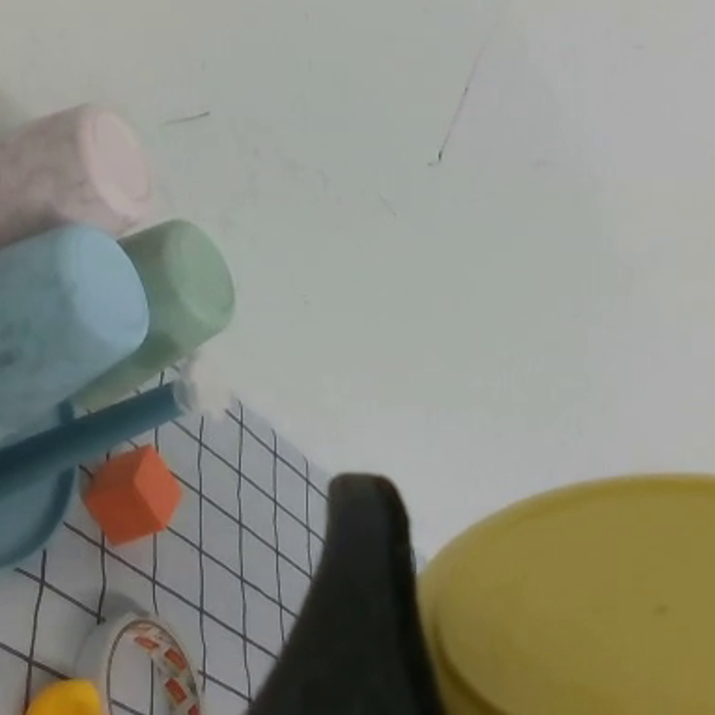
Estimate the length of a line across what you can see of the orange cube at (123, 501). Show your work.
Physical size ≈ 4.7 cm
Edge pixels: (96, 520), (170, 470)
Apparent size = sqrt((170 - 96)^2 + (520 - 470)^2) = 89 px
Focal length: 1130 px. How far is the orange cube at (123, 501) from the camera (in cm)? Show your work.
Distance from the camera = focal length * physical size / apparent size = 1130 * 4.7 / 89 = 59.7 cm
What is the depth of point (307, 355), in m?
0.773
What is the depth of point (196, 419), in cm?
73.1
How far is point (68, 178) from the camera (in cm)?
46.7
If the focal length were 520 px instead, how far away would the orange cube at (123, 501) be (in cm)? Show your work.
Distance from the camera = focal length * physical size / apparent size = 520 * 4.7 / 89 = 27.5 cm
